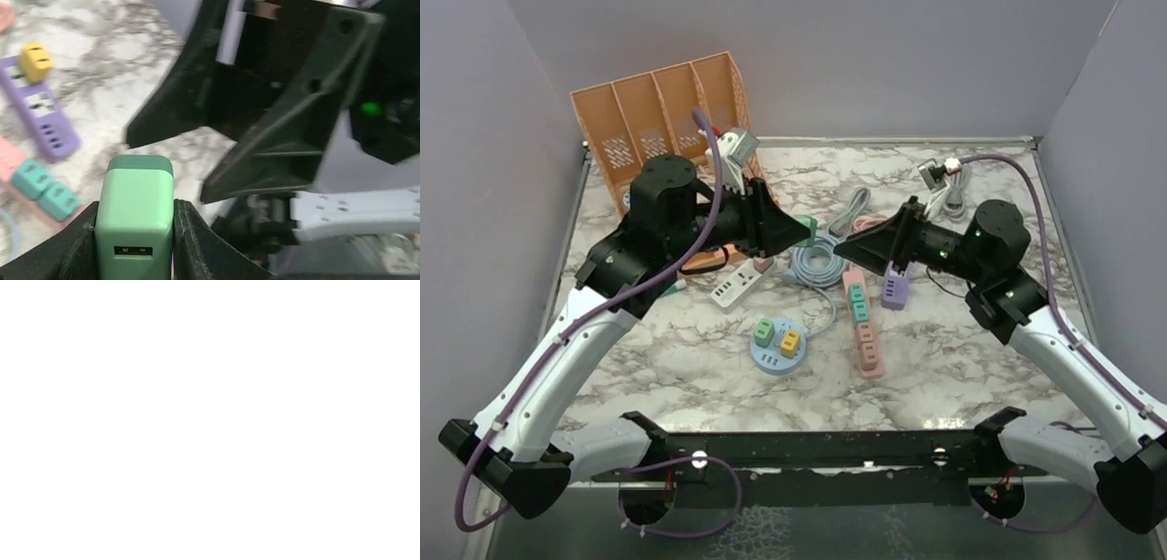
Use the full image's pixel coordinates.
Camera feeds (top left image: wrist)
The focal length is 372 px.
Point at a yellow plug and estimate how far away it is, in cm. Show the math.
Location: (36, 58)
Edge pixels: (25, 45), (44, 79)
Apparent size = sqrt((44 - 25)^2 + (79 - 45)^2) = 39 px
True size: about 5.0 cm
Depth = focal length * true size / apparent size = 372 * 5.0 / 39 = 47.7 cm
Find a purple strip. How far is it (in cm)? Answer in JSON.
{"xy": [39, 116], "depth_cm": 51.2}
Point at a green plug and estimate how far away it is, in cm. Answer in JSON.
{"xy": [132, 247], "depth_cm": 12.1}
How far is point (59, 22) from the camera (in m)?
0.628
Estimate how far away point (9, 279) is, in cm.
7.1
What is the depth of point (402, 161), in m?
0.306
